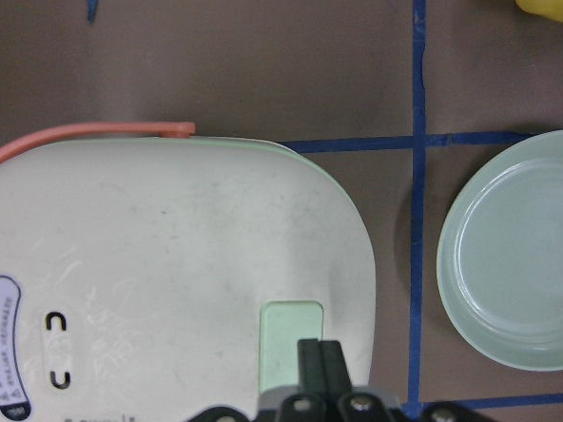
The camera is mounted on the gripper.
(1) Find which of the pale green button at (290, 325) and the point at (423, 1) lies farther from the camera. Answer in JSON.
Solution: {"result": "point at (423, 1)"}
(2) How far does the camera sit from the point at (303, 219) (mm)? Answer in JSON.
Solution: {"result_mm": 175}
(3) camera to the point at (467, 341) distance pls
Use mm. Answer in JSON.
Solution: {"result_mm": 355}
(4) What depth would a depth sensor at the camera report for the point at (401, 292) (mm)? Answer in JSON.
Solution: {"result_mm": 372}
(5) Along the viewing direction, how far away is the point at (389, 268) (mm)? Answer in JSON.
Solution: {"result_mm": 368}
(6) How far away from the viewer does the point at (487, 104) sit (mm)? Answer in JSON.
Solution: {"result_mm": 341}
